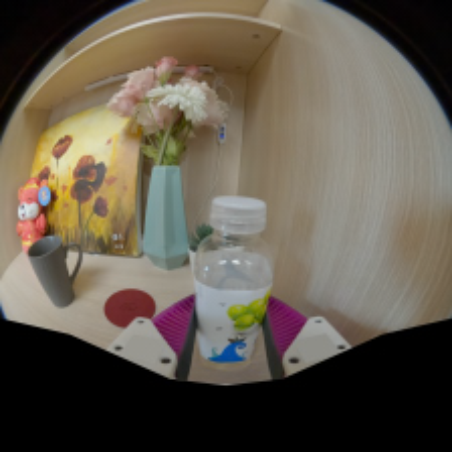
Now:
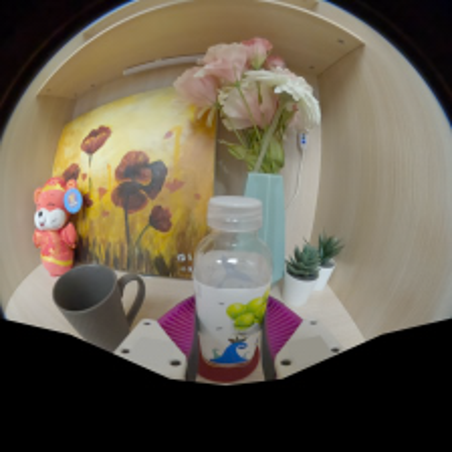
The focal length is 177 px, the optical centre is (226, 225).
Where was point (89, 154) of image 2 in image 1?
[57, 158]
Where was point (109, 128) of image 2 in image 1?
[71, 137]
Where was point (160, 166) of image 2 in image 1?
[102, 166]
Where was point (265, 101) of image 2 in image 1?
[164, 111]
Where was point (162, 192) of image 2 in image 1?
[102, 186]
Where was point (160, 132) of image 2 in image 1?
[104, 139]
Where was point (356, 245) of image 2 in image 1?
hidden
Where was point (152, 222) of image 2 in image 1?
[95, 210]
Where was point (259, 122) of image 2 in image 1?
[162, 127]
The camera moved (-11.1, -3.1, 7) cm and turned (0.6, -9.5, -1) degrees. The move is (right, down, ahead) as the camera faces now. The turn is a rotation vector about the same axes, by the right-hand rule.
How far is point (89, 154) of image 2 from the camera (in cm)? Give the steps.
Match in image 1: (57, 158)
Lens distortion: too large to triangulate
Estimated depth ≈ 28.8 cm
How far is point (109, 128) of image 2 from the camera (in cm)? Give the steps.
Match in image 1: (71, 137)
Lens distortion: too large to triangulate
Estimated depth ≈ 28.2 cm
